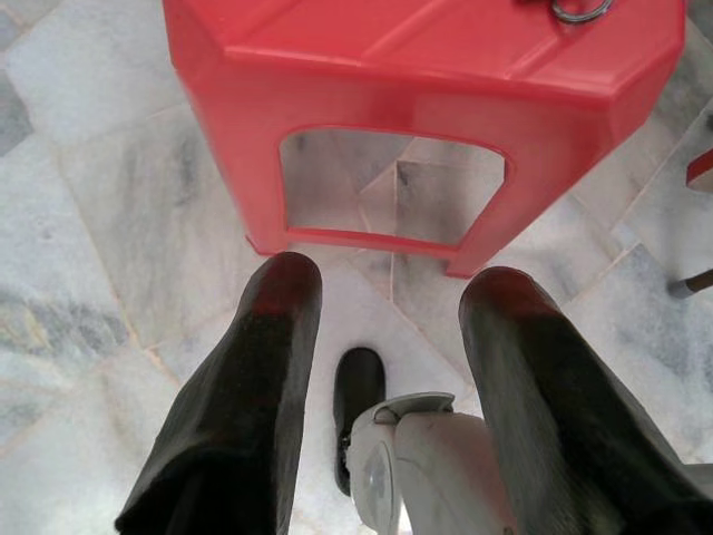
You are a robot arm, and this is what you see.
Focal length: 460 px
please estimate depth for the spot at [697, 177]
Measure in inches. It's 16.1in away.
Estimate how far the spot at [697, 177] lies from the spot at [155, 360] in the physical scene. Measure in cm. The distance is about 66.6cm.
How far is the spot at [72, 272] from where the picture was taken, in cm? It's roughly 64.7cm from the lens.
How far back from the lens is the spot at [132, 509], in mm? About 68mm from the camera.
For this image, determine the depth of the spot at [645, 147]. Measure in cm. I'd say 69.8cm.
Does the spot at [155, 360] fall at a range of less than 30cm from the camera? No
